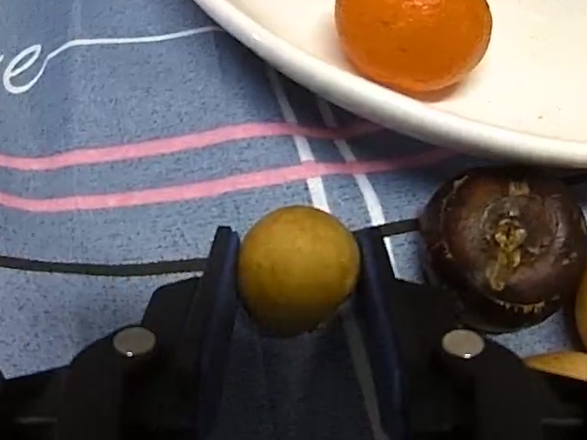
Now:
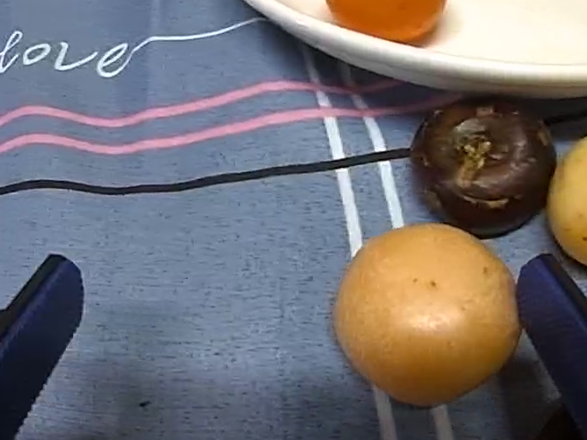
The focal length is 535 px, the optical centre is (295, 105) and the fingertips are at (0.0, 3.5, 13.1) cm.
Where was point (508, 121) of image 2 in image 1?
[547, 205]
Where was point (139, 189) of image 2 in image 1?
[74, 268]
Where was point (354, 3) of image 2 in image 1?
[378, 40]
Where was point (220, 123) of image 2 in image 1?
[172, 181]
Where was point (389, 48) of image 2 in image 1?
[401, 100]
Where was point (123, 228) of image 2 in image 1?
[58, 323]
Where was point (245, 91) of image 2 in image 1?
[202, 137]
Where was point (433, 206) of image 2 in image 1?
[451, 306]
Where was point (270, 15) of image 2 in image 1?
[228, 25]
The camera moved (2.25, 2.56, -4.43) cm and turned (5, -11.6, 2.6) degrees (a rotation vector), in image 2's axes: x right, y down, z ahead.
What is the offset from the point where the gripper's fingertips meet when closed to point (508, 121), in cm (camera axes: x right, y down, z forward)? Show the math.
In image 1: (547, 205)
Lens distortion: large, but it mostly cancels out here
Without the rotation = (547, 205) rotated by (-5, 11.6, -2.6) degrees = (710, 255)
Shift in x = 710 - 508 = 202 px
Pixels from centre = 710 - 295 = 415 px
Depth = (focal length · move right - pixels from centre · move ahead) / shift = (535 · 2.25 - 415 · (-4.43)) / 202 = (1203.75 - (-1838.45)) / 202 = 3042.2 / 202 = 15.1 cm
Right of the camera ≈ 6.3 cm
Down from the camera ≈ 0.5 cm
From the fingertips = (right, down, depth) - fingertips = (6.3, 0.5, 15.1) - (0.0, 3.5, 13.1) = (6.3, -3.0, 2.0) cm
Would closing now pinch that exact spot? no
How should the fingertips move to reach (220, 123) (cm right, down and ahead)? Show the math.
In image 1: (172, 181)
Lens distortion: small
Without the rotation = (172, 181) rotated by (-5, 11.6, -2.6) degrees = (286, 230)
Shift in y = 230 - 123 = 107 px
Pixels from centre = 230 - 105 = 125 px
Depth = (focal length · move down - pixels from centre · move ahead) / shift = (535 · 2.56 - 125 · (-4.43)) / 107 = (1369.6 - (-553.75)) / 107 = 1923.35 / 107 = 18.0 cm
Right of the camera = (x - centre x) · depth / focal length = (220 - 295) · 18.0 / 535 = -2.5 cm
Down from the camera = (y - centre y) · depth / focal length = (123 - 105) · 18.0 / 535 = 0.6 cm
From the fingertips = (right, down, depth) - fingertips = (-2.5, 0.6, 18.0) - (0.0, 3.5, 13.1) = (-2.5, -2.9, 4.9) cm
Would closing now pinch that exact spot? no
